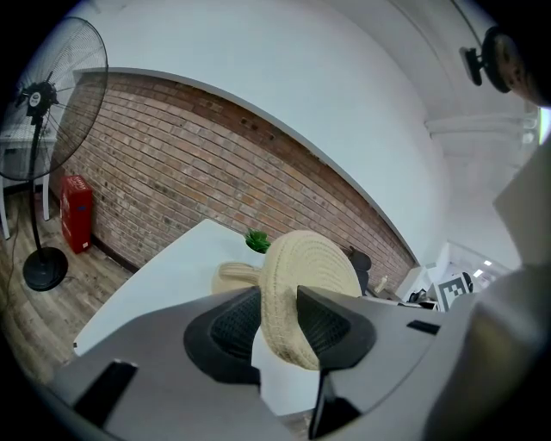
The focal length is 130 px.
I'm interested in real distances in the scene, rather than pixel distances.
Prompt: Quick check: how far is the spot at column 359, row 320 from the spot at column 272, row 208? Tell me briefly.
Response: 81.0cm or so.

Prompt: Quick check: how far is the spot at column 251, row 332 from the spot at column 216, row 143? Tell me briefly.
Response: 87.0cm or so.

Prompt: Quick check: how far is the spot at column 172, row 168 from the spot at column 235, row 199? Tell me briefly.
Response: 44.8cm or so.

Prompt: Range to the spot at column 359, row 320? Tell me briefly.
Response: 4.7cm, roughly.

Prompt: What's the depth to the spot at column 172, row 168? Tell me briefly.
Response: 63.7cm from the camera.

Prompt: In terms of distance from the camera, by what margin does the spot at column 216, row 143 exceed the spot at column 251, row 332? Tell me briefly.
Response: 58.2cm farther.

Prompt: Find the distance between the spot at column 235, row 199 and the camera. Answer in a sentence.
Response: That's 77.6cm.

